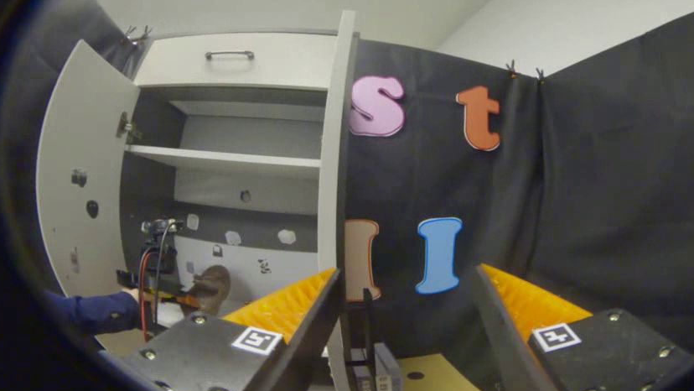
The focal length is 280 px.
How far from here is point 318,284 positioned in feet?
0.46

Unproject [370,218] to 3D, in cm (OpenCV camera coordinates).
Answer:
(6.7, 7.6, 77.4)

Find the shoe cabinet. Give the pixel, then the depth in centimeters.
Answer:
[238,65], 45.2 centimeters

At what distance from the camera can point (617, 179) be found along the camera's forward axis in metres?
0.46

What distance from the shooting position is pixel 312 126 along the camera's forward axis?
2.415 ft

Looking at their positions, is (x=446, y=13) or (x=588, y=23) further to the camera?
(x=446, y=13)

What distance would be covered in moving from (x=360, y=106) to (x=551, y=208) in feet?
2.41

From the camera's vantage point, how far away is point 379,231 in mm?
776

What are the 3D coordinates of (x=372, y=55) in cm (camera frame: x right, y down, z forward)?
(6.8, -53.4, 79.6)

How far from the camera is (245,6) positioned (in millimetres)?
1672

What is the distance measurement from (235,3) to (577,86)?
2.54m

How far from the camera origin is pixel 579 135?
23.68 inches

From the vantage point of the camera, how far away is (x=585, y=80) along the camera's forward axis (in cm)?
55.7

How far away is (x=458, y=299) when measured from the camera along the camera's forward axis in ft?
2.62

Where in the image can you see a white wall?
(607, 2)

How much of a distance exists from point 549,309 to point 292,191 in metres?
0.71

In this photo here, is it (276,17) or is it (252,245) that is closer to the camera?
(252,245)

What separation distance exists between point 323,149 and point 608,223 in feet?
2.60

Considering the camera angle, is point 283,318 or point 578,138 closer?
point 283,318
